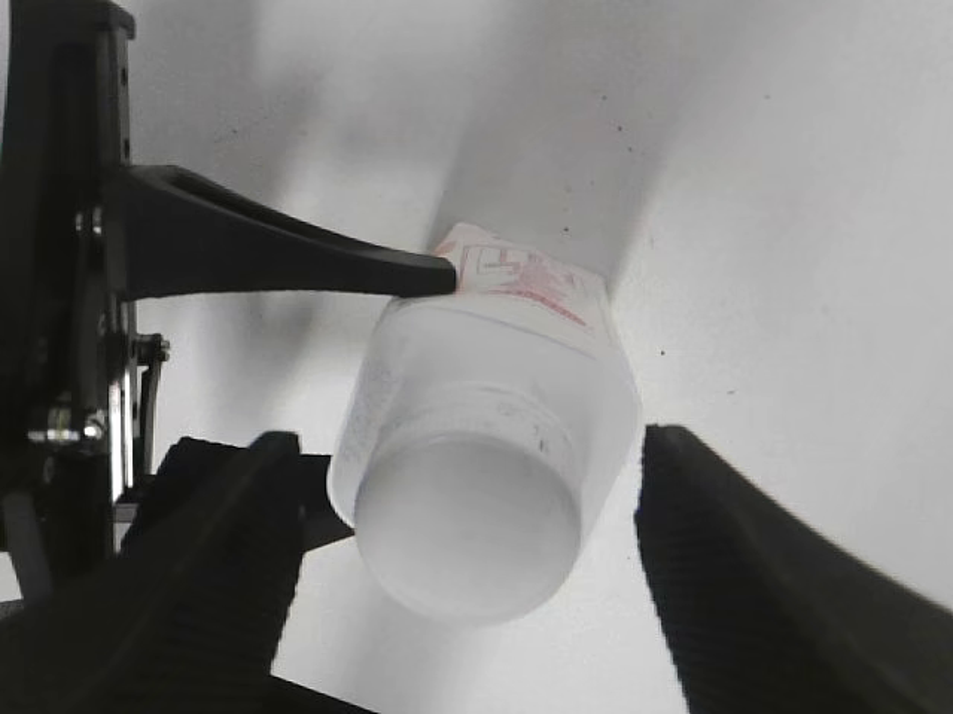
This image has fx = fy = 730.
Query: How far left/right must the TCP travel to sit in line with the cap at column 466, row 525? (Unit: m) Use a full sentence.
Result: To be in line with the cap at column 466, row 525, the fingertips should slide 0.001 metres to the left.
